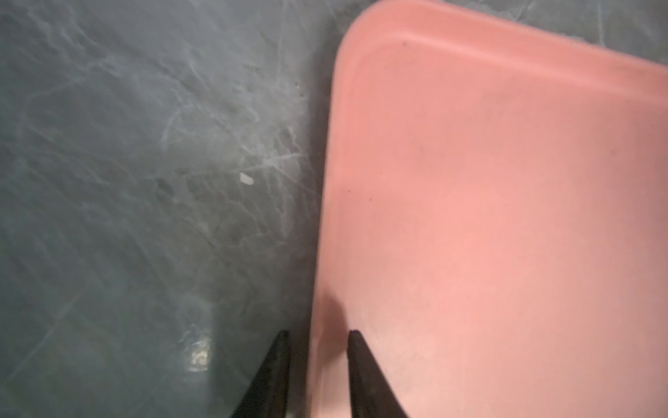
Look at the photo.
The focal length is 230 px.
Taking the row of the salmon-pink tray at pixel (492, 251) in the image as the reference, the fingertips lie below it.
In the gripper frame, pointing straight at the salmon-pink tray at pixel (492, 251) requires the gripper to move up.
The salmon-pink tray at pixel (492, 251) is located 3.4 in from the end effector's fingertips.
